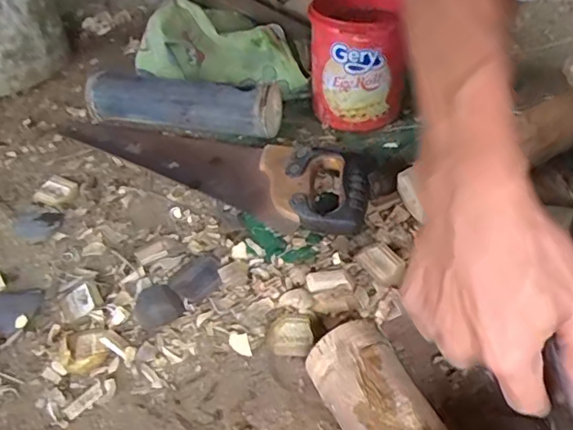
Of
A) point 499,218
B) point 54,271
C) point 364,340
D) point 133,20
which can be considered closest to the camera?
point 499,218

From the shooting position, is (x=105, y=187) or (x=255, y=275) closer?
(x=255, y=275)

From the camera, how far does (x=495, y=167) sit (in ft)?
0.84

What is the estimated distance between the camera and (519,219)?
255mm

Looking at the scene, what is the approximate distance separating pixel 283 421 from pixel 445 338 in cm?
21.3

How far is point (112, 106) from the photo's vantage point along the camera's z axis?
0.75 m

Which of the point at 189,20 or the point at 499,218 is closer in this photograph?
the point at 499,218

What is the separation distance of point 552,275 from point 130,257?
1.462ft

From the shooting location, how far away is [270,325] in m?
0.51

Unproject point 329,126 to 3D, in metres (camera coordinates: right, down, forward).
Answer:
(0.062, -0.128, 0.760)

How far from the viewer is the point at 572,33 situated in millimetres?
938

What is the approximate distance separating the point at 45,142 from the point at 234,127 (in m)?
0.28

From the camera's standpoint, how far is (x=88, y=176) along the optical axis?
2.277 feet

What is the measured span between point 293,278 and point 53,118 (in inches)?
19.48

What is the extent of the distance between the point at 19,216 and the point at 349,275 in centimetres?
40.7

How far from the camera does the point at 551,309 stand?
0.822 ft

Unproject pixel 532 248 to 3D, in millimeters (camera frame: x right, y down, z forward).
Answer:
(119, 16, 254)

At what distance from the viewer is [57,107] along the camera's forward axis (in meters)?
0.82

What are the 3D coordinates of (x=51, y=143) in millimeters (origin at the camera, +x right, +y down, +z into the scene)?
(-338, -103, 757)

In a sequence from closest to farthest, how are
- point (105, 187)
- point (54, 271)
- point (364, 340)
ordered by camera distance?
point (364, 340) → point (54, 271) → point (105, 187)

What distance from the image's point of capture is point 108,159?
719mm

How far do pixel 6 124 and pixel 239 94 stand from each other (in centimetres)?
37.4
